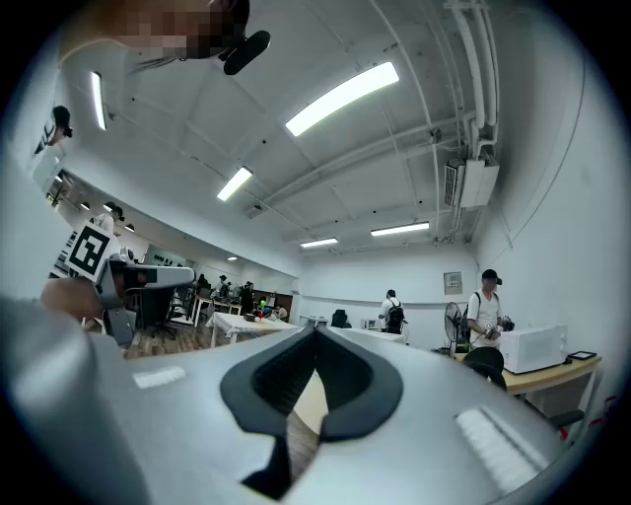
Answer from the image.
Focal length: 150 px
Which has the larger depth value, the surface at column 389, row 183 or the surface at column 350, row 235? the surface at column 350, row 235
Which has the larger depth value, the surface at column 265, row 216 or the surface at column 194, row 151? the surface at column 265, row 216
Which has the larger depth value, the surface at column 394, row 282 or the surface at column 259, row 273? the surface at column 259, row 273
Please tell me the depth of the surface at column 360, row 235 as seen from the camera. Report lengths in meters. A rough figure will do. 4.4 metres
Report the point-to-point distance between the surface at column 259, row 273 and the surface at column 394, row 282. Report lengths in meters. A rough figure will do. 5.7 metres
